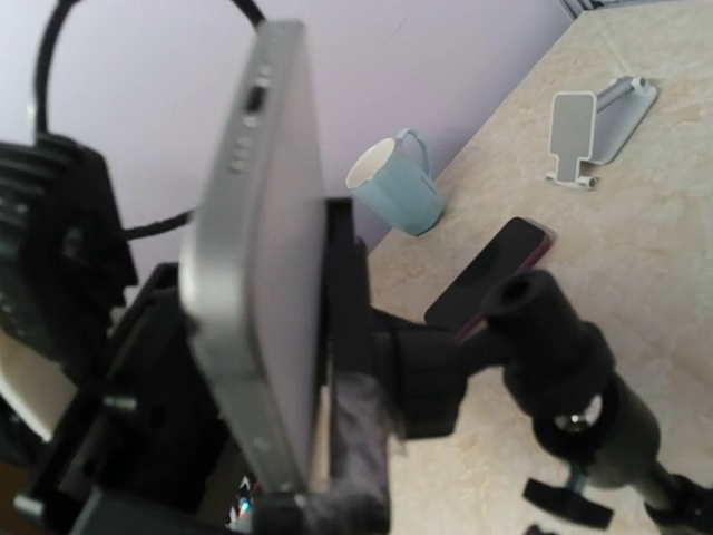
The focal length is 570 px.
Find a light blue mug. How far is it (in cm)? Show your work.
Position in the image: (397, 188)
Opposite edges: (369, 148), (438, 218)
Apparent span = sqrt((438 - 369)^2 + (218 - 148)^2) = 98 px
Real span ≈ 12.5 cm
Distance = focal length * real span / apparent span = 570 * 12.5 / 98 = 72.7 cm
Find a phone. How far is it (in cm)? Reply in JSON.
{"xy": [524, 240], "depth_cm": 54.5}
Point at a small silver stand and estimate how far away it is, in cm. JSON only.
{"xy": [605, 133], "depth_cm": 56.5}
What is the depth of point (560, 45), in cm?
76.8
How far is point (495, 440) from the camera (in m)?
0.431
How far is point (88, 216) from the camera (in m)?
0.121
